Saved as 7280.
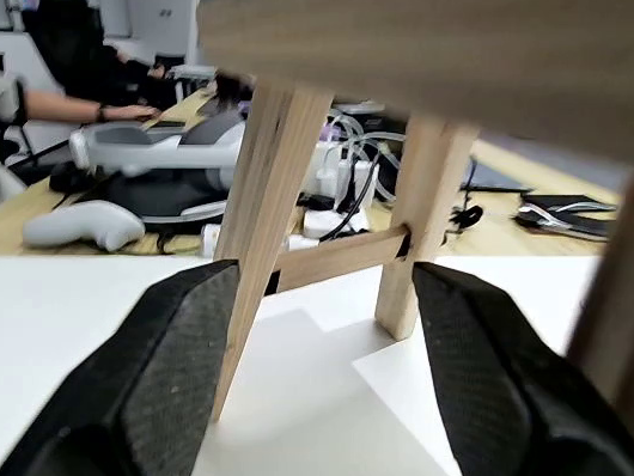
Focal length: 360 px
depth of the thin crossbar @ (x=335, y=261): 23cm
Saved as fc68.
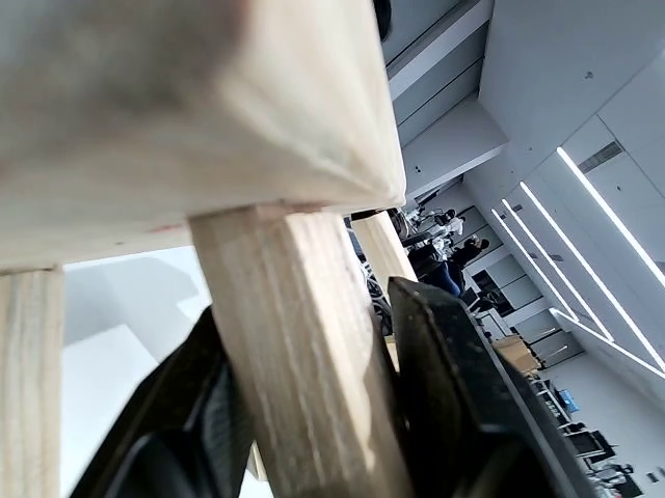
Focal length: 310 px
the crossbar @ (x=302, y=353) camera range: 6cm
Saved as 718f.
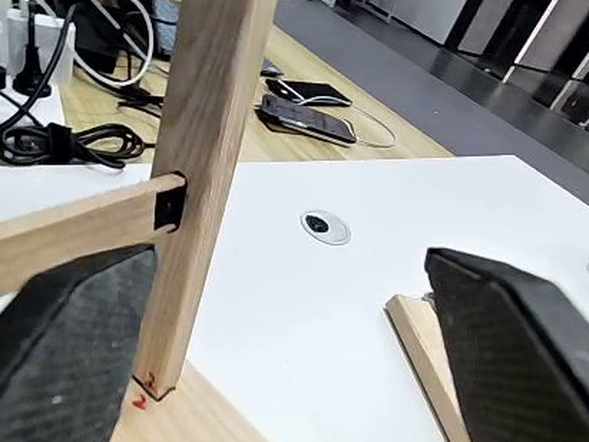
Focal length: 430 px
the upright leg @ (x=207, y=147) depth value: 19cm
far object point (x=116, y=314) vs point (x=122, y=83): point (x=122, y=83)
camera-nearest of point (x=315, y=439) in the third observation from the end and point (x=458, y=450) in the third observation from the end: point (x=458, y=450) in the third observation from the end
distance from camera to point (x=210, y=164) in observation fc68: 6cm
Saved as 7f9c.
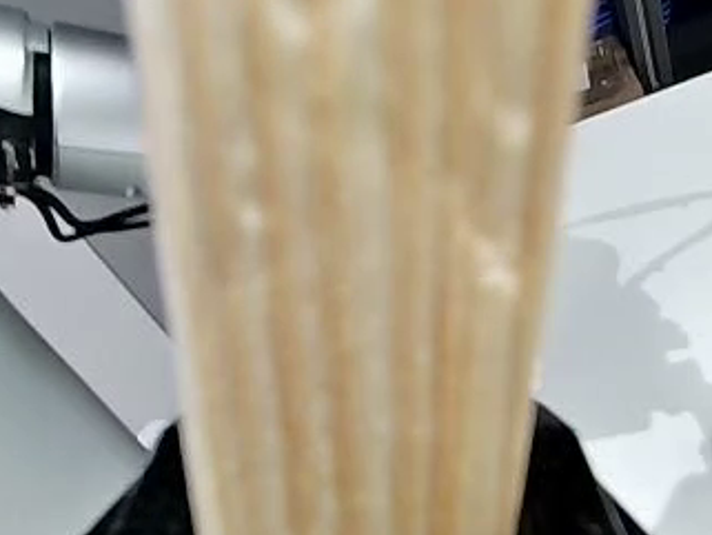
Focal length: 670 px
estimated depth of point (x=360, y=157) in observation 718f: 68cm
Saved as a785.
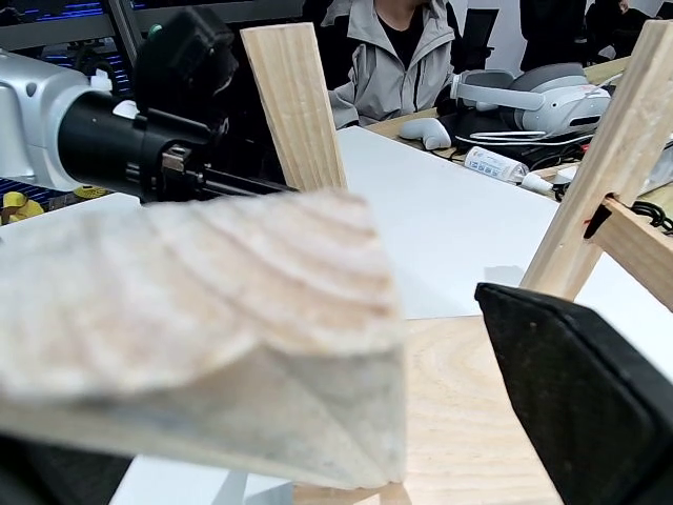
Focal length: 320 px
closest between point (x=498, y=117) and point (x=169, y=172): point (x=169, y=172)
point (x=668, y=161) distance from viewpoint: 44cm
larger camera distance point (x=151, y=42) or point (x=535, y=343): point (x=151, y=42)
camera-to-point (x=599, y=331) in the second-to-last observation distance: 39cm
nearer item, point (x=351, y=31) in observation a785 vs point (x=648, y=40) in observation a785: point (x=648, y=40) in observation a785
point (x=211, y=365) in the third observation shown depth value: 28cm
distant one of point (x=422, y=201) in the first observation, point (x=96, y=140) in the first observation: point (x=96, y=140) in the first observation
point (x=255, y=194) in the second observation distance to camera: 6cm
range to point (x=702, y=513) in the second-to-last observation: 28cm
